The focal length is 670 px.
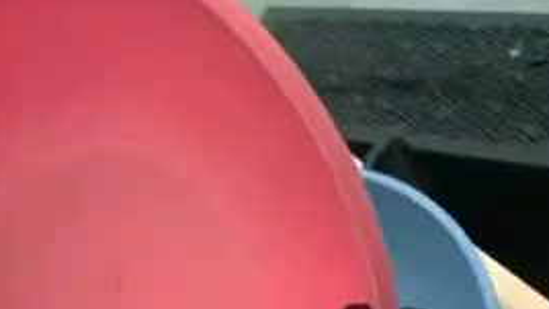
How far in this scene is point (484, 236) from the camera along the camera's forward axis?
94.1 cm

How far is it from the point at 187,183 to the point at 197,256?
0.051 ft

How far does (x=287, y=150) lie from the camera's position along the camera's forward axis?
0.382ft

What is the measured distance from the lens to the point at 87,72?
133 mm

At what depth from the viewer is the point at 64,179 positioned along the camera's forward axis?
14.5 cm

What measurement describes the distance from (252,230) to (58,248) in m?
0.047

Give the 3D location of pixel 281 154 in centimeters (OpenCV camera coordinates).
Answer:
(0.1, 0.0, 11.9)

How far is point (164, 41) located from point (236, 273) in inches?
1.84

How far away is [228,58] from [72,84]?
1.47 inches

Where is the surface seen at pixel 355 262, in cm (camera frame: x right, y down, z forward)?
(1.4, 1.8, 11.1)

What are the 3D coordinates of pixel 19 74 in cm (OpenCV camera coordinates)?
(-5.0, -1.5, 13.7)

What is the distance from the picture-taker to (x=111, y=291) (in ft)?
0.475

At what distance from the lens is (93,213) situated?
0.474 feet

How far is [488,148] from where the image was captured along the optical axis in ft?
2.603

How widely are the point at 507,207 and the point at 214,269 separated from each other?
78.6 centimetres

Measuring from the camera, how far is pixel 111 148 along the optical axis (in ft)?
0.460

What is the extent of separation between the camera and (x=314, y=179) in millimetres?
113

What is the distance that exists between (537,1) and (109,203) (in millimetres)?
1710
